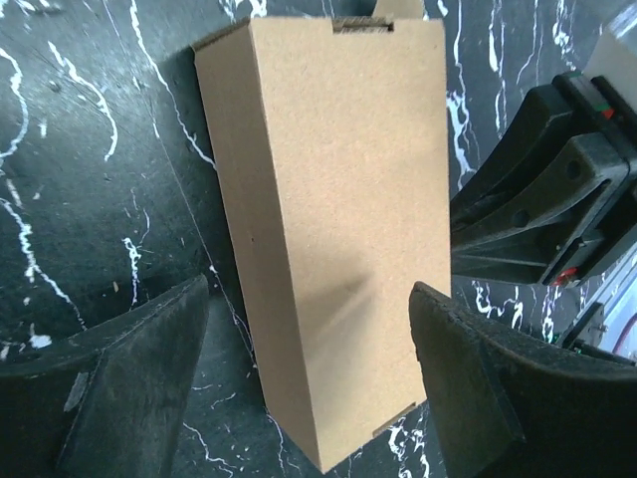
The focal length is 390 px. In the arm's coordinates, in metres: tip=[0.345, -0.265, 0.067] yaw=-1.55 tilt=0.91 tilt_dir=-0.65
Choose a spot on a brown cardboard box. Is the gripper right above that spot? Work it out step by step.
Brown cardboard box: at (325, 114)
Where the gripper would land: (306, 291)
Error right in the image ≈ 0.004 m
Error up in the image ≈ 0.064 m
Image right, in the arm's axes = (cos(yaw), sin(yaw)) = (cos(-1.55), sin(-1.55)) = (0.021, -1.000)
Image up, in the arm's axes = (-sin(yaw), cos(yaw)) = (1.000, 0.021)
Move = error right × image right + error up × image up = 0.004 × (0.021, -1.000) + 0.064 × (1.000, 0.021) = (0.064, -0.003) m
Goal = tip + move = (0.345, -0.265) + (0.064, -0.003) = (0.409, -0.268) m
Length of the move = √(0.064² + (-0.003)²) = 0.064 m
Lined up (within 0.02 m)? 0.064 ≥ 0.02, so no
